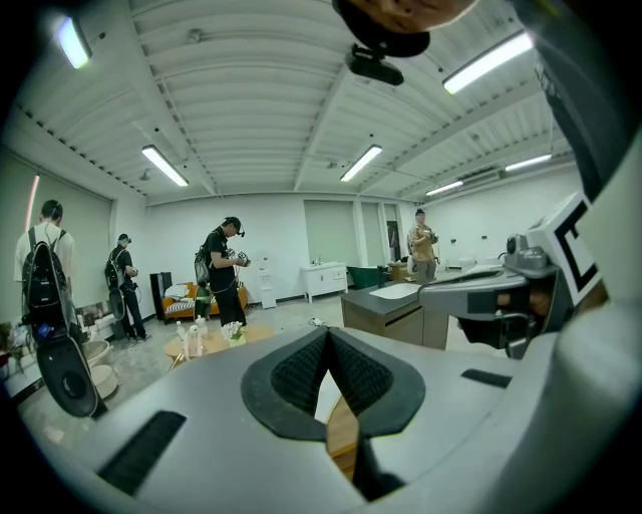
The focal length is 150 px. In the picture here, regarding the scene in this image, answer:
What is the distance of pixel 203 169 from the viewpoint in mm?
2072

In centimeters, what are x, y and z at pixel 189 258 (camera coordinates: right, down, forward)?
(-304.4, 6.9, 271.5)

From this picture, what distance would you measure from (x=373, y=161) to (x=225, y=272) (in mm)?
3256

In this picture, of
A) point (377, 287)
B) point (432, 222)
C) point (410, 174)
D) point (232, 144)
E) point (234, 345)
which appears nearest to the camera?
point (234, 345)

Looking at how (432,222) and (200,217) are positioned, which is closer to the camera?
(200,217)

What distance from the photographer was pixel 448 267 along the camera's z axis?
4597mm

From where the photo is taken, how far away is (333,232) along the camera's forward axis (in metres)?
4.099

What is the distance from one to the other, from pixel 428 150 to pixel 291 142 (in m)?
2.374

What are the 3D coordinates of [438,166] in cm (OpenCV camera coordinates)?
(273.7, -216.7, 286.3)

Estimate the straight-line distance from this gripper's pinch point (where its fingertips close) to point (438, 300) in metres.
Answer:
0.104

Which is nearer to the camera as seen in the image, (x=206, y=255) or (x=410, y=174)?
(x=206, y=255)

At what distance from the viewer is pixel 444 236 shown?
465.6 centimetres

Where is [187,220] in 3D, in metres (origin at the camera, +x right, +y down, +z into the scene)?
(-3.135, -0.794, 2.688)

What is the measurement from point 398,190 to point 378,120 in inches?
129.92

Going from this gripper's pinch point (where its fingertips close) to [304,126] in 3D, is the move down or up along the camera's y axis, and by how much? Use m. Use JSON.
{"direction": "up", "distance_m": 1.846}

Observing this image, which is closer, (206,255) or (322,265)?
(206,255)

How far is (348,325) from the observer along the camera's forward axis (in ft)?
3.533

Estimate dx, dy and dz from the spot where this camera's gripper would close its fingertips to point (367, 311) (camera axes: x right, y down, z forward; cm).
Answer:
(23.2, 27.0, 71.7)

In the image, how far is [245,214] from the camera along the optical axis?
3.199 meters

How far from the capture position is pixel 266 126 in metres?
1.606

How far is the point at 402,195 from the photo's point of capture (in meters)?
4.612

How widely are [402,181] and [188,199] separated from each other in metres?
5.542

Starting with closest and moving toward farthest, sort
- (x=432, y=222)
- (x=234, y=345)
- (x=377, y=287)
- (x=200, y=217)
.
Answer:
(x=234, y=345) < (x=377, y=287) < (x=200, y=217) < (x=432, y=222)

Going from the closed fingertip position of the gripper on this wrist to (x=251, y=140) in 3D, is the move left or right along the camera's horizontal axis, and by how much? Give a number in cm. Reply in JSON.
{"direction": "left", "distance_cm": 110.6}

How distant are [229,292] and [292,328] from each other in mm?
1143

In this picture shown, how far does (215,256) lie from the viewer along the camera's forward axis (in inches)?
50.81

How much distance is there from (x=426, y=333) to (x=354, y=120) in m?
2.568
